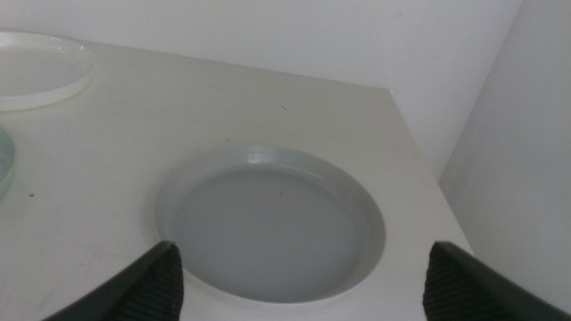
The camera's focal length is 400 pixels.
<question>fingertips—the grey-blue bowl located at (x=267, y=222) distance?</question>
<answer>22.4 cm</answer>
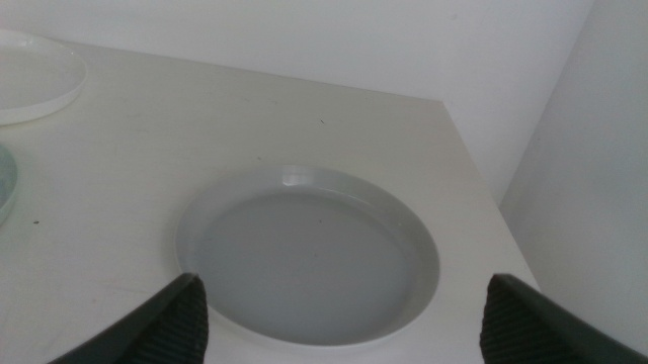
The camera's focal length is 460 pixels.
<question>fingertips—the grey-blue bowl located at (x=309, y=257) distance?</question>
<answer>22.1 cm</answer>
